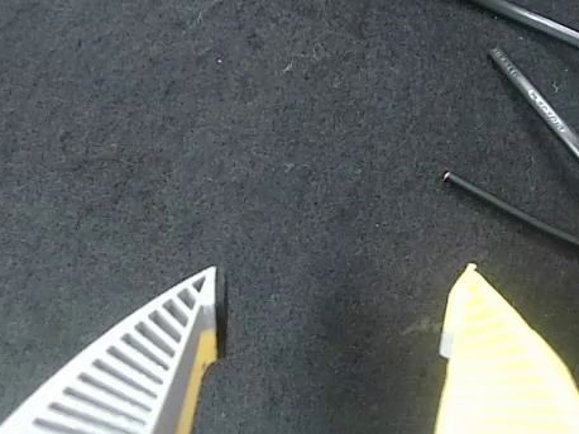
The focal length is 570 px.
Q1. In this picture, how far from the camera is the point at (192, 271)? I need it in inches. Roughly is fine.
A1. 7 inches.

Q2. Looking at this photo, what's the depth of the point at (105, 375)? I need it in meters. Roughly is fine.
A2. 0.09 meters.

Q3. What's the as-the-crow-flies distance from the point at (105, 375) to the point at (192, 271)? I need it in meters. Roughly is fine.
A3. 0.08 meters.

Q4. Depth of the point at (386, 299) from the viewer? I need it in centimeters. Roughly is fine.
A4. 18 centimeters.

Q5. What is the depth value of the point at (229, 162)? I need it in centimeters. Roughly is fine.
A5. 18 centimeters.

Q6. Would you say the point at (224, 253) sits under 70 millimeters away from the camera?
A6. No.

